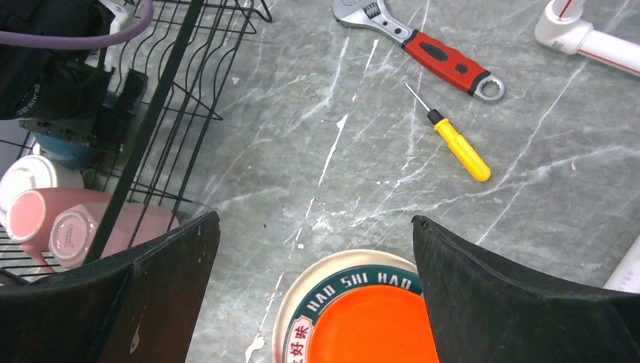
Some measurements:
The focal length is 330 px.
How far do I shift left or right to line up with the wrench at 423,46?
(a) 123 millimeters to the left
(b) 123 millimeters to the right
(b)
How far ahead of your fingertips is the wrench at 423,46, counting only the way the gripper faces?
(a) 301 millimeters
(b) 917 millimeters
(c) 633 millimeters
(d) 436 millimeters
(a)
